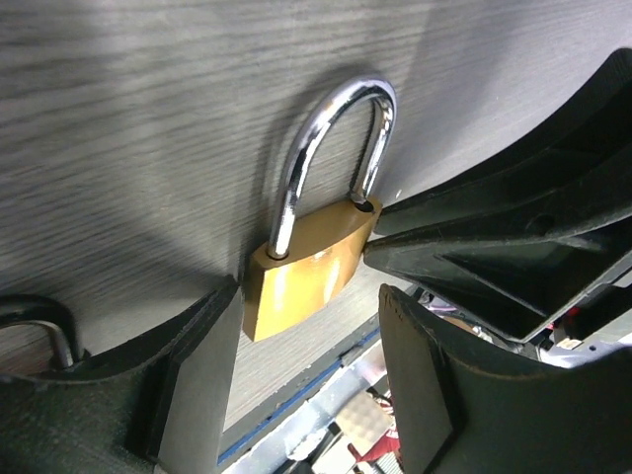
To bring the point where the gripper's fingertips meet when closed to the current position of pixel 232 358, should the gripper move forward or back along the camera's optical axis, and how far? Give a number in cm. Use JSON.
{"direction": "back", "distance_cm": 1.9}

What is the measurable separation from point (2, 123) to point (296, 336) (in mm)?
211

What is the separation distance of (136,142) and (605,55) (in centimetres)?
41.6

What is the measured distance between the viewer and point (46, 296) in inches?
3.63

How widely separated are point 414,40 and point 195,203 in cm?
8.9

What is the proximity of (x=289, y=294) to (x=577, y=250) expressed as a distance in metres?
0.106

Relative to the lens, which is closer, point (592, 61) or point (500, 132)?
point (500, 132)

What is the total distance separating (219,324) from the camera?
0.111 m

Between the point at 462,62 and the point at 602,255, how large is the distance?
0.304 ft

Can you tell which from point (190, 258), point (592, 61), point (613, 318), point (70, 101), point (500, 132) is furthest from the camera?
point (592, 61)

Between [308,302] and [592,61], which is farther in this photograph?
[592,61]

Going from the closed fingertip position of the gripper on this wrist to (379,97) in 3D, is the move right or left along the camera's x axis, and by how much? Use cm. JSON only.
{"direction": "right", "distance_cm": 2.4}

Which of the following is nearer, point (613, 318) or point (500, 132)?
point (613, 318)

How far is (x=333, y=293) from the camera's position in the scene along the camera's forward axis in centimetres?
18.4

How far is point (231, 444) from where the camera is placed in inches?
12.94

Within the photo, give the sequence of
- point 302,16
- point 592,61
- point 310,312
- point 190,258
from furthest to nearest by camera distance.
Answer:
point 592,61, point 310,312, point 190,258, point 302,16

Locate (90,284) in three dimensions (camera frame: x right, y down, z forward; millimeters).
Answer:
(-59, 12, 100)

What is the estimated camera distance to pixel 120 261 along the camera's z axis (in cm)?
10.2

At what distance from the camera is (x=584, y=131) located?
140 mm

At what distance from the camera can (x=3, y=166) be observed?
67mm

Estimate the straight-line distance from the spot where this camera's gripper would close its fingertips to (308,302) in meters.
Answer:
0.022

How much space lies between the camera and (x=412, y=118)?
162 millimetres

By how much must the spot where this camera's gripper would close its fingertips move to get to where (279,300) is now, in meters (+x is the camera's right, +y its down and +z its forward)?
(-0.011, 0.006, 0.003)

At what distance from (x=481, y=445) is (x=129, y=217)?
8.8cm

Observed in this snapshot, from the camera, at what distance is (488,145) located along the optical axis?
0.270 metres

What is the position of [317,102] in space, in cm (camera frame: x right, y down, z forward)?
(0.0, -4.0, 11.4)

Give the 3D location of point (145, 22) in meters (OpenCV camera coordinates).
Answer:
(-0.030, -0.038, 0.068)
